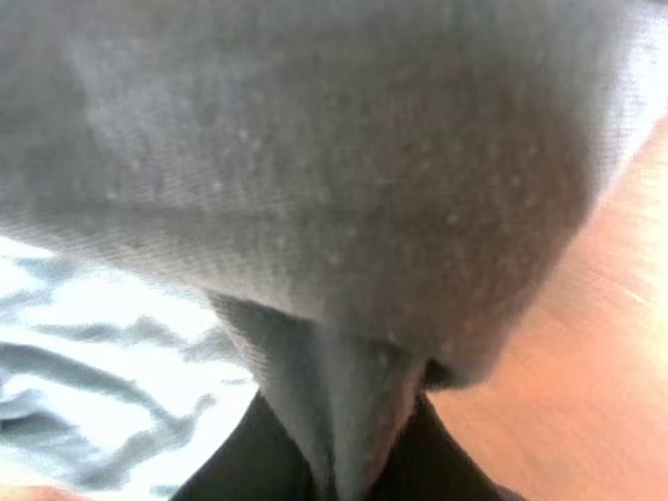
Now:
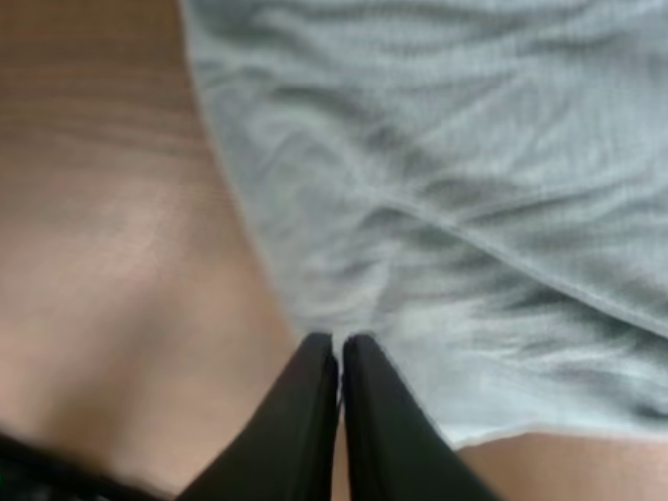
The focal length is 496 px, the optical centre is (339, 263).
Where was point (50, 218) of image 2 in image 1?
out of view
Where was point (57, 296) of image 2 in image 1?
out of view
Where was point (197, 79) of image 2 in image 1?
out of view
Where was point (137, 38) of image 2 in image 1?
out of view
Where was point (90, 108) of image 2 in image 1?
out of view
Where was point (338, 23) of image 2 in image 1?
out of view
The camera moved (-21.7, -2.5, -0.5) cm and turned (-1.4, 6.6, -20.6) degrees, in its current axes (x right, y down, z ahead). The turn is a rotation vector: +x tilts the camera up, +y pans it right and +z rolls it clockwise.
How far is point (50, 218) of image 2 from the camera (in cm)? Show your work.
In image 1: out of view, so can't triangulate
Depth by eye: about 29.6 cm
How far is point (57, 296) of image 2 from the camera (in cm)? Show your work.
In image 1: out of view, so can't triangulate
Depth by eye: about 33.4 cm
